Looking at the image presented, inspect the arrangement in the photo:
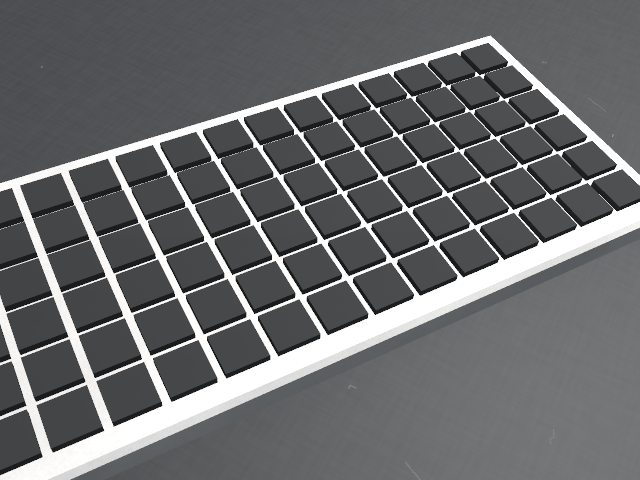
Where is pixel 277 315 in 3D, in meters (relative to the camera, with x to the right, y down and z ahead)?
(-0.015, 0.026, 0.264)

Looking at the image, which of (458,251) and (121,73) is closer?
(458,251)

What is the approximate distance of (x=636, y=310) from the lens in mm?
294

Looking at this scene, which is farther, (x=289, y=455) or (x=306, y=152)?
(x=306, y=152)

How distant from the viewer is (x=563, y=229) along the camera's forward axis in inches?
11.66

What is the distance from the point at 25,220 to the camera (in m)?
0.29

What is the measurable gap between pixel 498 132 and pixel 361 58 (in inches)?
3.56

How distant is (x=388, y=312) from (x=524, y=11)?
230mm

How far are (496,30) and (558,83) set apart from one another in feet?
0.16

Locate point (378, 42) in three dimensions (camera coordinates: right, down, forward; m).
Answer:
(0.030, -0.102, 0.394)

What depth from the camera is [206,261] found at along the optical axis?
27.7cm

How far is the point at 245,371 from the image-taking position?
25.2 cm

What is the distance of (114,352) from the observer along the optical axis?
0.823ft

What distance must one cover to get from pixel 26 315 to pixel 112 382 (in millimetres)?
41

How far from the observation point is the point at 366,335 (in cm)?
26.4

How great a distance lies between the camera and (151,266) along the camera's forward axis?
27.4 cm
